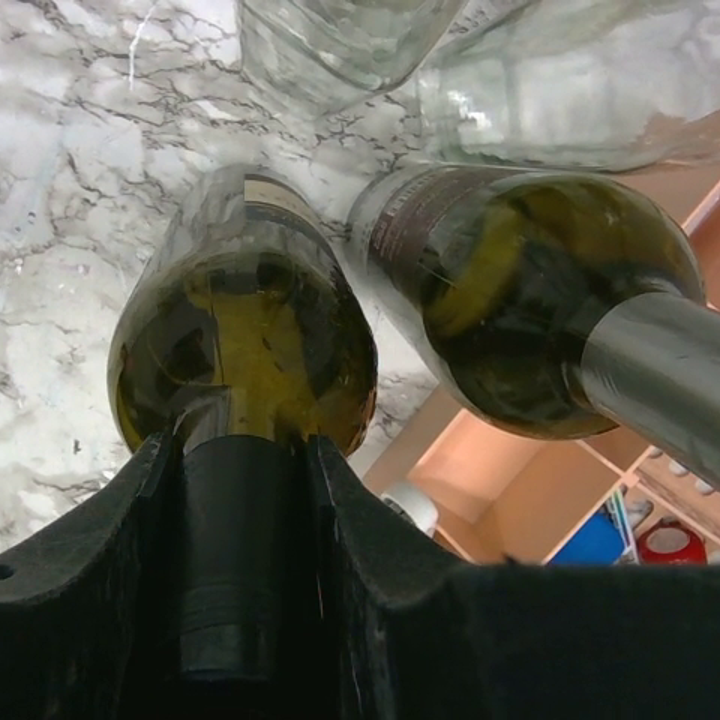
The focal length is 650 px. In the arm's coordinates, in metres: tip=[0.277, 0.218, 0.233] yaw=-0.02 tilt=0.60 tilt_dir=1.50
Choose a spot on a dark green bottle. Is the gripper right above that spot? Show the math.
Dark green bottle: at (531, 285)
Where the gripper would land: (247, 446)
Gap right in the image ≈ 0.070 m
Gap up in the image ≈ 0.033 m
Image right, in the arm's axes = (cos(yaw), sin(yaw)) = (cos(-0.02), sin(-0.02)) = (1.000, -0.020)
Image up, in the arm's axes = (-sin(yaw), cos(yaw)) = (0.020, 1.000)
Move = gap right * image right + gap up * image up = 0.070 * (1.000, -0.020) + 0.033 * (0.020, 1.000) = (0.071, 0.032) m
Goal = tip + move = (0.277, 0.218) + (0.071, 0.032) = (0.348, 0.250) m
Distance to move = sqrt(0.071^2 + 0.032^2) = 0.078 m
Lined up (within 0.02 m)? 0.078 >= 0.02, so no
